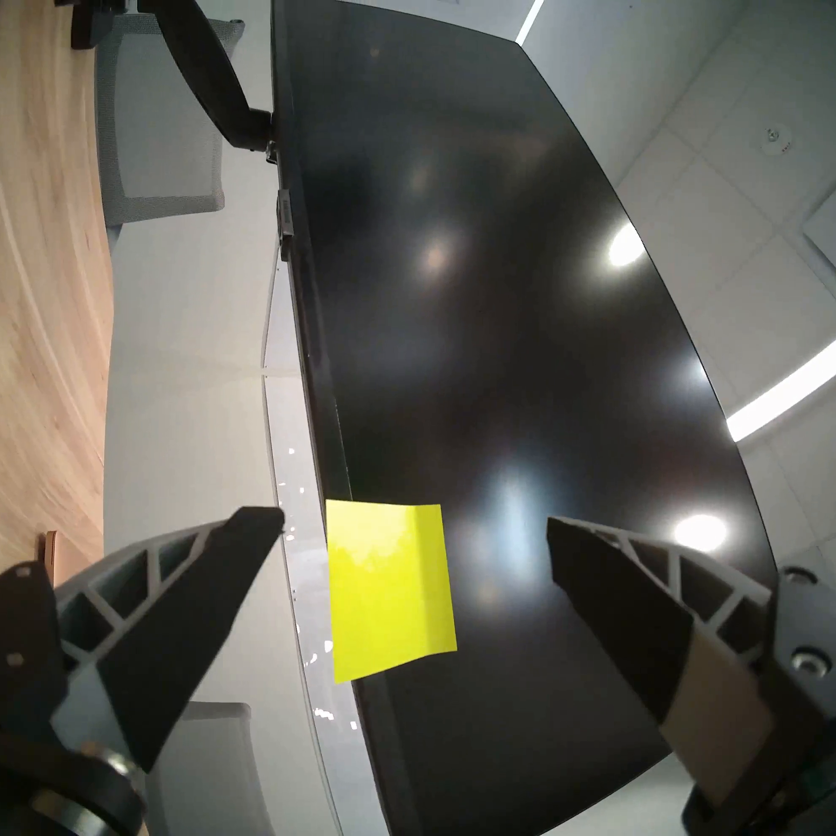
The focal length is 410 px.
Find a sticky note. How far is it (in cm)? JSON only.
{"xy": [390, 596], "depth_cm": 19.3}
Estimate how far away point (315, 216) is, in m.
0.28
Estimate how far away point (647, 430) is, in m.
0.31
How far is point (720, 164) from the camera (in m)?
1.76
